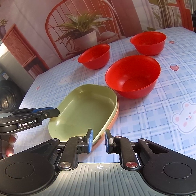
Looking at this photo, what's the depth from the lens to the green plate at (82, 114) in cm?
22.4
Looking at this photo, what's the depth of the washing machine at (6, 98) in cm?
113.5
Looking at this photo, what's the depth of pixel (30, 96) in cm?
50.1
